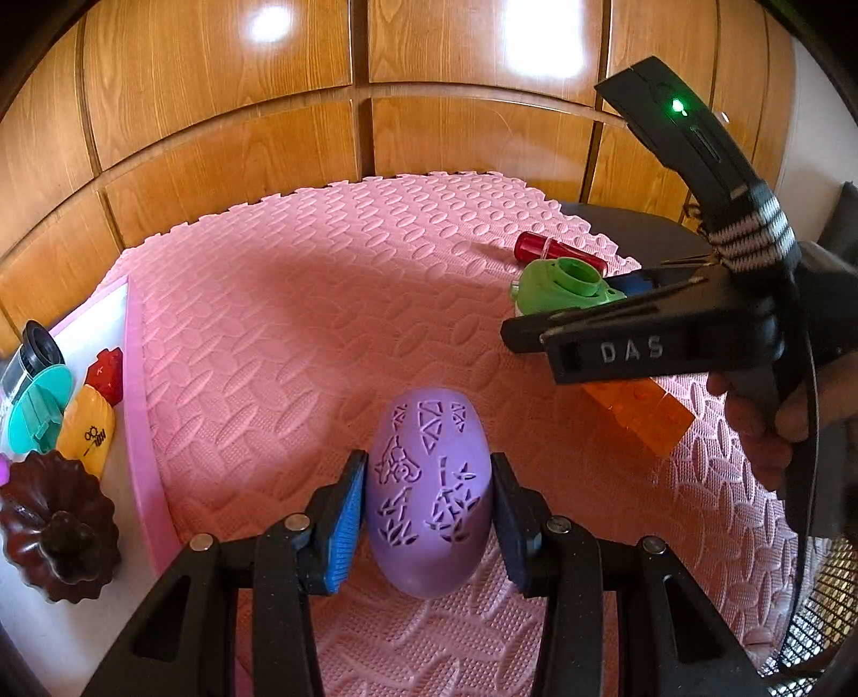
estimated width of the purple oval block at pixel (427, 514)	3.9 cm.
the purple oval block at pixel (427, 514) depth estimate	8.8 cm.
